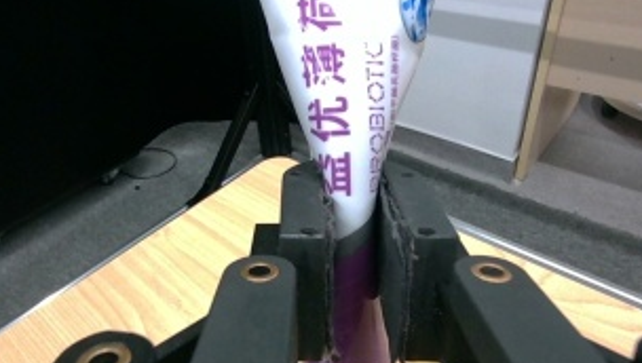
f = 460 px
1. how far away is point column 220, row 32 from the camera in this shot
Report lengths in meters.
1.662 m
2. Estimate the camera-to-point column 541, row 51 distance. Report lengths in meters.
1.198 m
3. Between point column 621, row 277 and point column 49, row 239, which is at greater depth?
point column 49, row 239
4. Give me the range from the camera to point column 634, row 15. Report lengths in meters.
1.053 m
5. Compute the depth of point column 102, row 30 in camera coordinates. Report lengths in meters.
1.317 m
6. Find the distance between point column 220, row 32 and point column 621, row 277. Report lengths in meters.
1.444 m
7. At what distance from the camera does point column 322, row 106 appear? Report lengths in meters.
0.085 m
